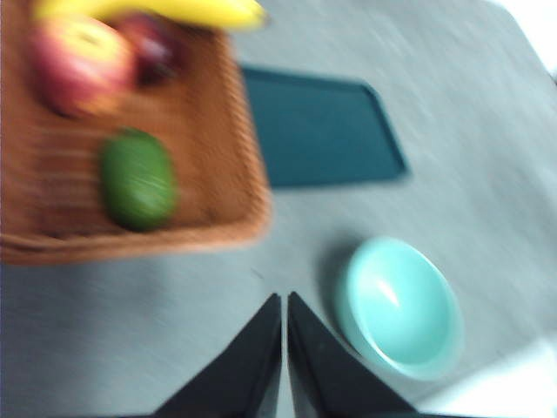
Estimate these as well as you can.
Query: Please give distance of the point at [197, 65] from the point at [183, 73]. Report lengths in centimeters.
Result: 2.0 centimeters
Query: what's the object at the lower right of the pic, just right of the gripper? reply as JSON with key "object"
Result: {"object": "teal bowl"}
Query: Pick the nearer of the point at [334, 107] and the point at [196, 92].
Result: the point at [196, 92]
Query: How far into the scene is the point at [345, 380], counting from the camera, in centimeters?
Result: 7.6 centimeters
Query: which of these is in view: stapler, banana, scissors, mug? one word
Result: Banana
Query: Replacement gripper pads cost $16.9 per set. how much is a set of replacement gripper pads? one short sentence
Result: A set of replacement gripper pads costs $16.9.
Query: The avocado @ [137, 179] vs the point at [438, 329], which is nearer the lens?
Result: the avocado @ [137, 179]
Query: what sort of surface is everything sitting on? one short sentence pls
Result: Everything is sitting on a plain grey surface.
